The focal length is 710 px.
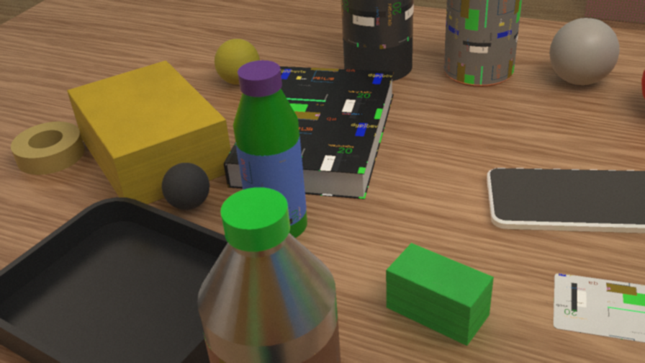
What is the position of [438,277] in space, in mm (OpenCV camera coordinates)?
(77, 63, 471)

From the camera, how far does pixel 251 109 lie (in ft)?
1.652

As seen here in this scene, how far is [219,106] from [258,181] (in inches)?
9.28

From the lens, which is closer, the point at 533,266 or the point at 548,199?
the point at 533,266

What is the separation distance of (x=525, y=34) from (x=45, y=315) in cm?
60.7

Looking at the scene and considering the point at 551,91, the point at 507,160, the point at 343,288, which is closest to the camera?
the point at 343,288

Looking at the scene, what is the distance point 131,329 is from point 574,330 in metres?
0.302

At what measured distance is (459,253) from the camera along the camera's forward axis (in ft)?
1.781

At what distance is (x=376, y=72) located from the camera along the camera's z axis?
0.728 m

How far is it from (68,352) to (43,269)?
93 millimetres

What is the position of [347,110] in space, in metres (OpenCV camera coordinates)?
(0.023, -0.067, 0.670)

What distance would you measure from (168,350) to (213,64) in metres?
0.426

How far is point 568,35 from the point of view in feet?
2.305

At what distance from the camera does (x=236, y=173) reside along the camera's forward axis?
62.0 cm

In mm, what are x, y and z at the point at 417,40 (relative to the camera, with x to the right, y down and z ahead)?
(113, -166, 843)

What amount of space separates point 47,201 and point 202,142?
0.149m

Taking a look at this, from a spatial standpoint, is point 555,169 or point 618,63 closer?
point 555,169

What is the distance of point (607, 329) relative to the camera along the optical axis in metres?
0.474

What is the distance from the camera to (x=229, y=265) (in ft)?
1.071

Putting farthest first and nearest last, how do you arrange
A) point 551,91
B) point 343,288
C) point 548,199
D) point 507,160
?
point 551,91, point 507,160, point 548,199, point 343,288

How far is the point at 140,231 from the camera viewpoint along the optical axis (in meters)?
0.583

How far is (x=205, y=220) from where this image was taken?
59.5cm
